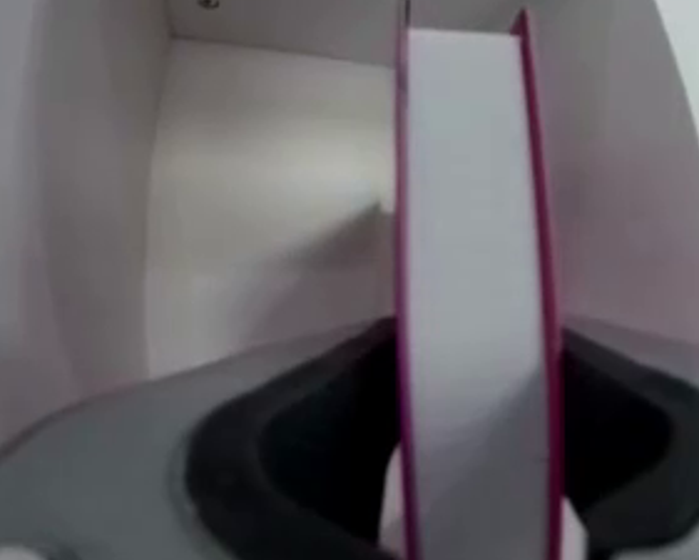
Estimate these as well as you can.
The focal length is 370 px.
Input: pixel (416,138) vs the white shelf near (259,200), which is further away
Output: white shelf near (259,200)
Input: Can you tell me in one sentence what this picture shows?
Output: A gripper appears to be holding a thick book with a magenta cover, page edges towards the camera, in front of a white shelf-like compartment.
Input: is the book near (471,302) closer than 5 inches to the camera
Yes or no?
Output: yes
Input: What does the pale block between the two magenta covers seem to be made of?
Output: Paper pages
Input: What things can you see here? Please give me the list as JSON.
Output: ["book with a magenta cover", "white shelf compartment", "grey and black gripper"]
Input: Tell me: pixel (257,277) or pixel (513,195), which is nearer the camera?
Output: pixel (513,195)
